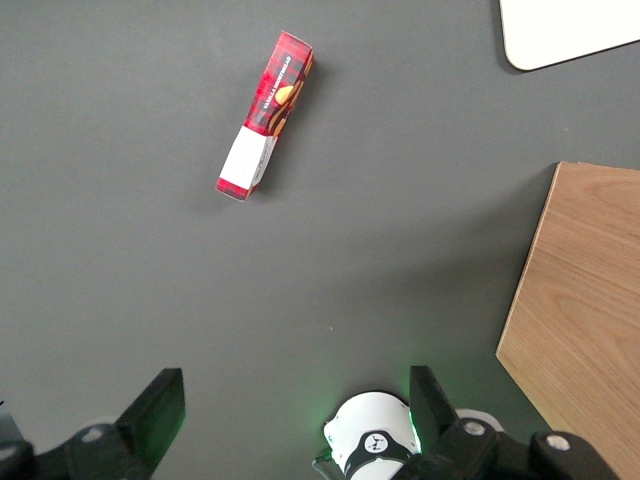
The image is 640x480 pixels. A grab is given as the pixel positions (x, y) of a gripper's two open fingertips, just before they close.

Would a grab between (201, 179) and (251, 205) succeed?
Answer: No

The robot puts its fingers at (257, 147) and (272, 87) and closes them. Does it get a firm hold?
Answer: No

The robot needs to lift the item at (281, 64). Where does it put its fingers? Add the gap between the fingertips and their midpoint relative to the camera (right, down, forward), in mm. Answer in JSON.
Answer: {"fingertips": [[243, 111], [282, 131]], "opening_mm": 56, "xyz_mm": [-78, -164, 512]}

